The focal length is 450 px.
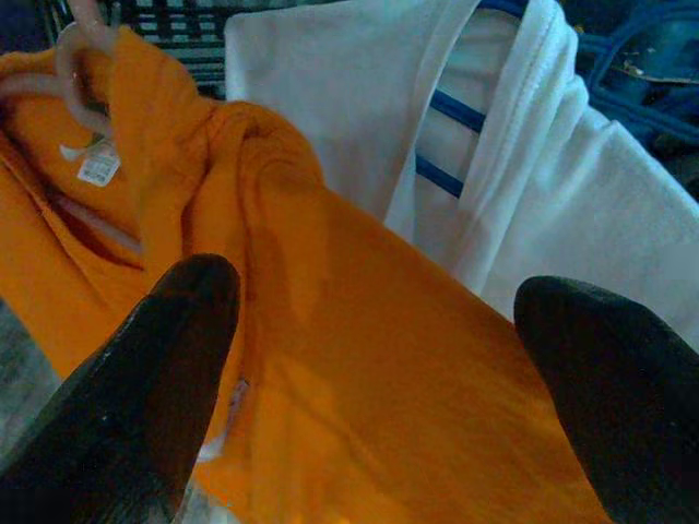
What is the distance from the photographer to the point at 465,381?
10.5cm

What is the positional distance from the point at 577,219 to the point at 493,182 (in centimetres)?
4.5

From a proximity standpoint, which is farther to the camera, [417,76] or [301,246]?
[417,76]

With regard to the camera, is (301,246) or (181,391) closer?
(181,391)

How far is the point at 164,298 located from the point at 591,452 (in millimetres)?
76

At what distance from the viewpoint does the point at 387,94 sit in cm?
26.3

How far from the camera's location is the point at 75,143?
0.504 feet

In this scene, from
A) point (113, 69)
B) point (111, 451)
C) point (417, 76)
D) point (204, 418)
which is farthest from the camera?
point (417, 76)

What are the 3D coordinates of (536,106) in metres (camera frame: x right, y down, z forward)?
(0.087, -0.075, 0.212)

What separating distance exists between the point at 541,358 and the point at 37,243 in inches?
6.62

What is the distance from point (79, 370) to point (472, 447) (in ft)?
0.28

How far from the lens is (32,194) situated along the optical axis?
15.5 cm

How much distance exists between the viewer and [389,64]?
0.26 meters

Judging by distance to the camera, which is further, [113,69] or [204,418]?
[113,69]

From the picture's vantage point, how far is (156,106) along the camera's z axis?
12.2 cm

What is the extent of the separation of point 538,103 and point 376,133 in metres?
0.10

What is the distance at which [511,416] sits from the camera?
101 millimetres

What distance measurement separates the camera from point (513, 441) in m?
0.10

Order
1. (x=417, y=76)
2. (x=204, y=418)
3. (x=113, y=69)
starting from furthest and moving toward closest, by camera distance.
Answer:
(x=417, y=76) → (x=113, y=69) → (x=204, y=418)

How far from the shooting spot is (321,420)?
129mm

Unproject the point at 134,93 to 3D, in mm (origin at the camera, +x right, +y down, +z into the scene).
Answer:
(-60, -47, 121)

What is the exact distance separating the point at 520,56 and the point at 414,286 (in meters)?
0.15

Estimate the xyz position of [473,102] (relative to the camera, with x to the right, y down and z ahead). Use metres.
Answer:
(0.065, -0.088, 0.243)
